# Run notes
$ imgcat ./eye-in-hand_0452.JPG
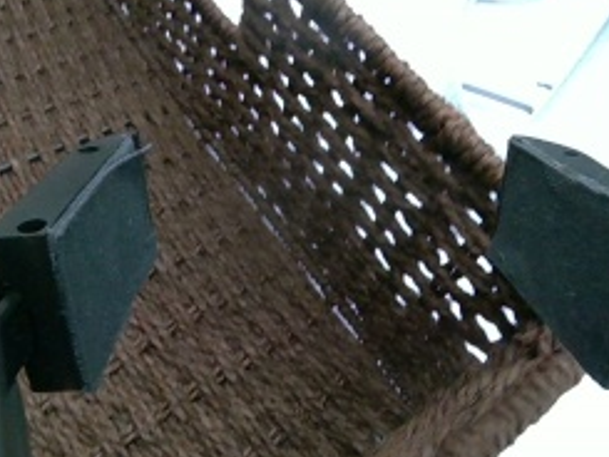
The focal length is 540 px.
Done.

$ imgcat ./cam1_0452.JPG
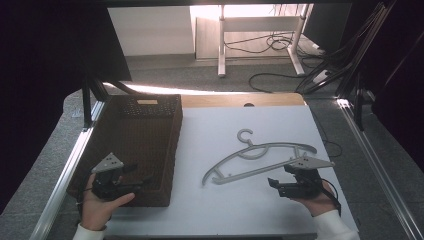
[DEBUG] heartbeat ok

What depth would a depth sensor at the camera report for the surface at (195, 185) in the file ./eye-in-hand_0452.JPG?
The depth is 9.9 inches.
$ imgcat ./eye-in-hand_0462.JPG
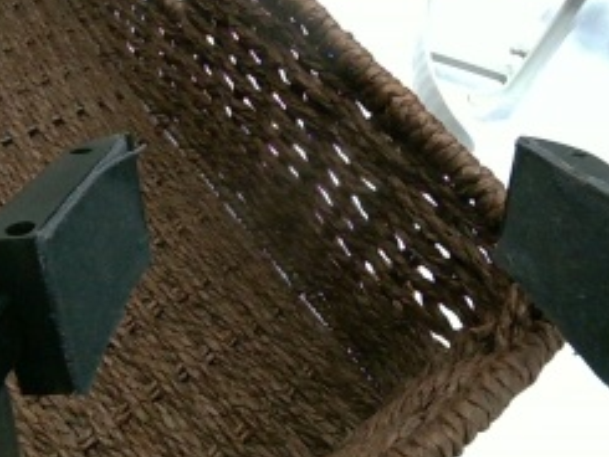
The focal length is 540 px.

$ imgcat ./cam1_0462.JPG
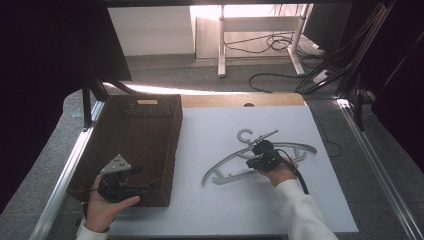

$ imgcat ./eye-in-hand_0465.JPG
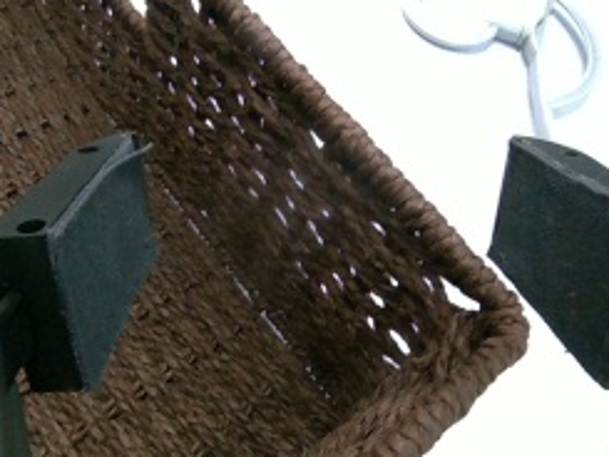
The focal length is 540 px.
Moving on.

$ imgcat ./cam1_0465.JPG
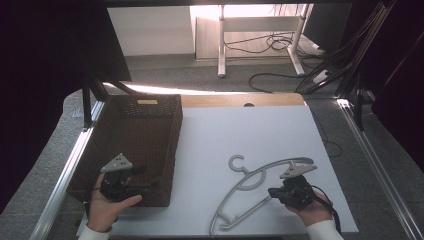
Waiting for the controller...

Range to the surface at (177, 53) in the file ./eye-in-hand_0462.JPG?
It's about 8.3 inches away.
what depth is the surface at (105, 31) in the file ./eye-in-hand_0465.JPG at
It's 8.9 inches away.
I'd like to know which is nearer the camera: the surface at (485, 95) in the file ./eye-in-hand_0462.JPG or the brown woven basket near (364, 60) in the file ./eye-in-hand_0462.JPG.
The brown woven basket near (364, 60) in the file ./eye-in-hand_0462.JPG is in front.
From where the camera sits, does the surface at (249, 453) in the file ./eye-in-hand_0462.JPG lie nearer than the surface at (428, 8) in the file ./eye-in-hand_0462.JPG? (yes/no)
Yes.
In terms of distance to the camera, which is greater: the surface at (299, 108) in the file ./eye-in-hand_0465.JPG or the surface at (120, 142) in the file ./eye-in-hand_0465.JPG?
the surface at (299, 108) in the file ./eye-in-hand_0465.JPG
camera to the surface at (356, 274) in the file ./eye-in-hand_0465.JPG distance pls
Around 5.9 inches.
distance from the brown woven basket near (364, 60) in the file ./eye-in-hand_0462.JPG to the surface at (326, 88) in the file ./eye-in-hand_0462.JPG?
It comes to 0.7 inches.
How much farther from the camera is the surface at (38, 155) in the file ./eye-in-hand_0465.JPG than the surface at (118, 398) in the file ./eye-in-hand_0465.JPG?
Depth difference is 1.6 inches.
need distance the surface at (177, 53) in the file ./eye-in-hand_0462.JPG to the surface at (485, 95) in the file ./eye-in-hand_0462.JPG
approx 6.9 inches
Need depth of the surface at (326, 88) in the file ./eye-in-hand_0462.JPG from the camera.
Roughly 5.7 inches from the viewpoint.
